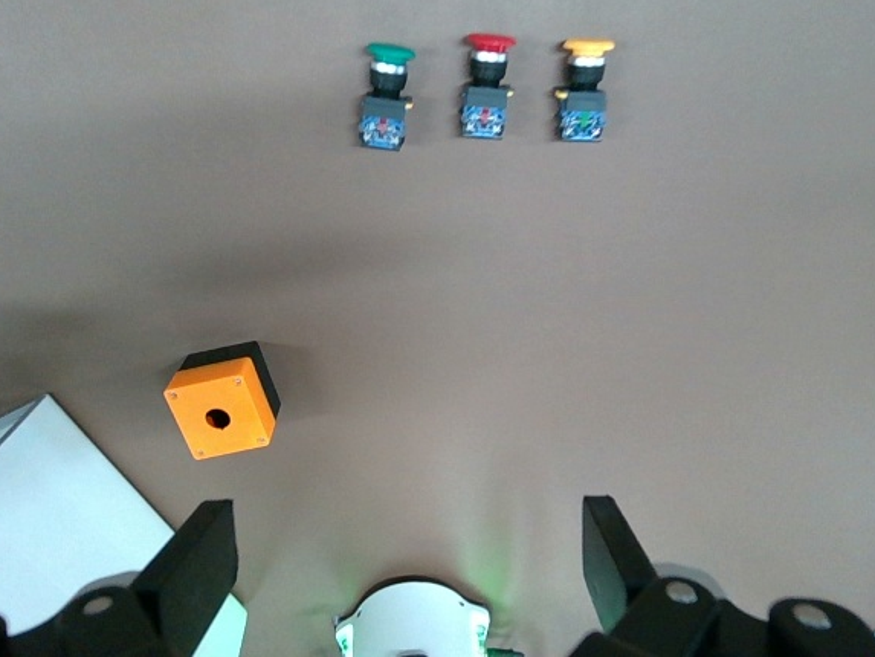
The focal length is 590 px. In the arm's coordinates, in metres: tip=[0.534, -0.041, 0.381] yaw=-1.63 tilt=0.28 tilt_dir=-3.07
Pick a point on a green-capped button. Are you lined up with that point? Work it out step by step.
Green-capped button: pixel (390, 93)
Where the gripper would land: (412, 192)
Error right in the picture ≈ -0.015 m
Error up in the picture ≈ 0.083 m
Picture right, in the arm's axes = (cos(yaw), sin(yaw)) = (cos(-1.63), sin(-1.63)) = (-0.059, -0.998)
Picture up, in the arm's axes = (-sin(yaw), cos(yaw)) = (0.998, -0.059)
Move = error right * picture right + error up * picture up = -0.015 * (-0.059, -0.998) + 0.083 * (0.998, -0.059) = (0.084, 0.010) m
Goal = tip + move = (0.534, -0.041) + (0.084, 0.010) = (0.618, -0.031) m
Length of the move = sqrt(0.084^2 + 0.010^2) = 0.085 m
Lined up (within 0.02 m)? 0.085 >= 0.02, so no
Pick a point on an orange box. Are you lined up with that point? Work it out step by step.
Orange box: pixel (223, 404)
Where the gripper would land: (412, 192)
Error right in the picture ≈ -0.171 m
Error up in the picture ≈ -0.168 m
Picture right, in the arm's axes = (cos(yaw), sin(yaw)) = (cos(-1.63), sin(-1.63)) = (-0.059, -0.998)
Picture up, in the arm's axes = (-sin(yaw), cos(yaw)) = (0.998, -0.059)
Move = error right * picture right + error up * picture up = -0.171 * (-0.059, -0.998) + (-0.168) * (0.998, -0.059) = (-0.158, 0.181) m
Goal = tip + move = (0.534, -0.041) + (-0.158, 0.181) = (0.376, 0.140) m
Length of the move = sqrt((-0.158)^2 + 0.181^2) = 0.240 m
Lined up (within 0.02 m)? 0.240 >= 0.02, so no
